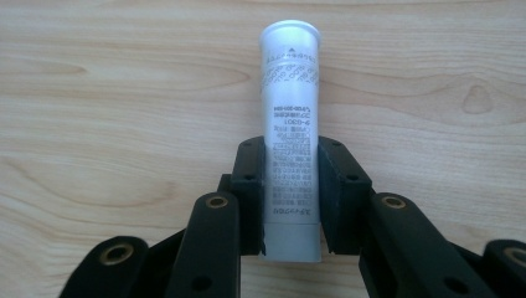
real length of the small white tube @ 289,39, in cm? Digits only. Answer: 8.0
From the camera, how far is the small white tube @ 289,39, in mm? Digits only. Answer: 92
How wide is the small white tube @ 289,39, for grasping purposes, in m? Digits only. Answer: 0.018
